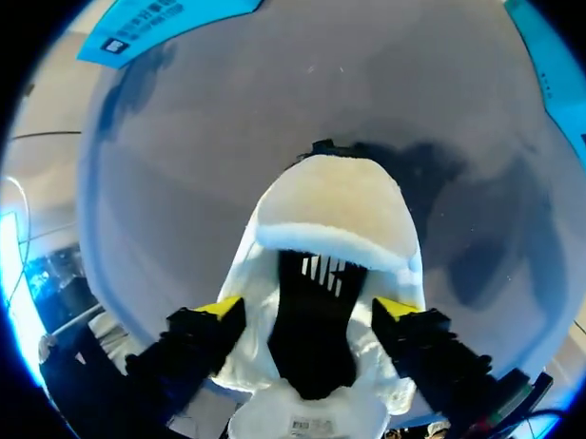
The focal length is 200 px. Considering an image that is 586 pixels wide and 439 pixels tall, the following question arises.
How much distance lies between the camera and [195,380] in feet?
0.160

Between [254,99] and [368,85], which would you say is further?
[254,99]

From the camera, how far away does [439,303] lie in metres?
0.150

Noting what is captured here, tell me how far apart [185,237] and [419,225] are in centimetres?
23.6

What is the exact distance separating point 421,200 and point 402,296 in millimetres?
96

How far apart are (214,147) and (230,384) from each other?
192 mm

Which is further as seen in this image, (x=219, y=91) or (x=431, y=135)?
(x=219, y=91)

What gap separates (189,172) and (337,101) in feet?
0.523

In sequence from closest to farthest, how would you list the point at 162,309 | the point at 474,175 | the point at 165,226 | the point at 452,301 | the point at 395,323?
the point at 395,323, the point at 474,175, the point at 452,301, the point at 165,226, the point at 162,309

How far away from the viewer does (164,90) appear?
0.183 metres

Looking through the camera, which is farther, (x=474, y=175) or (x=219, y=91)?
(x=219, y=91)

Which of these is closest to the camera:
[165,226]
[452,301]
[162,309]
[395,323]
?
[395,323]

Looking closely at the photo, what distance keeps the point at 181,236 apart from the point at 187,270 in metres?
0.042

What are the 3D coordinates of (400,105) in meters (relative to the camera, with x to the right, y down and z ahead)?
(0.087, -0.097, 0.131)

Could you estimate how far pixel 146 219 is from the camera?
22.0 cm

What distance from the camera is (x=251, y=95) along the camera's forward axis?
159 millimetres

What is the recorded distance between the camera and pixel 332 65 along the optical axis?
0.137 m

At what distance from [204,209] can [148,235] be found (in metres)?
0.117

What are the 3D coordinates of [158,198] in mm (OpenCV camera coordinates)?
(-167, -28, 207)

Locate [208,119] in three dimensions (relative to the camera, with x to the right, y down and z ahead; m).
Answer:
(-0.087, -0.102, 0.173)

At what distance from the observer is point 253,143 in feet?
0.548

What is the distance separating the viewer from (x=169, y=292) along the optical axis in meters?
0.233

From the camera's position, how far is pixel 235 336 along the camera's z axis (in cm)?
8.6
